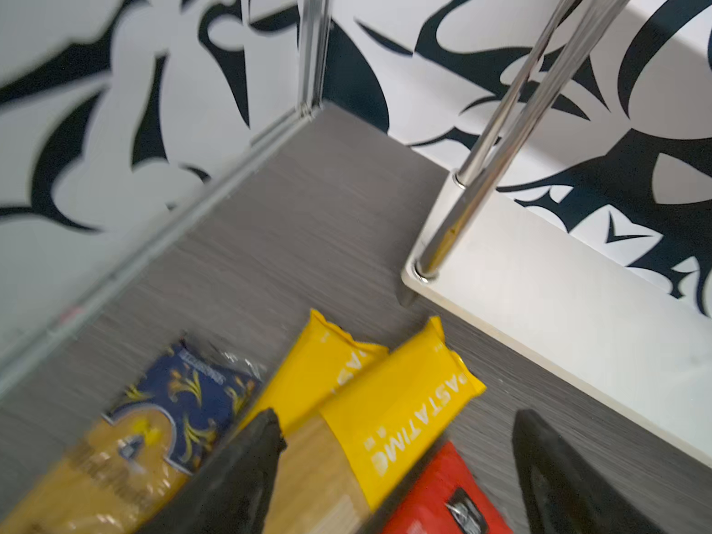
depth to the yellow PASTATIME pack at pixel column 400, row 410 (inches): 11
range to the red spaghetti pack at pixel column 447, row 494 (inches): 10
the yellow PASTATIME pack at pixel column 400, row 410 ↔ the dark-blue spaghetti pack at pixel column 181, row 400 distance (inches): 7
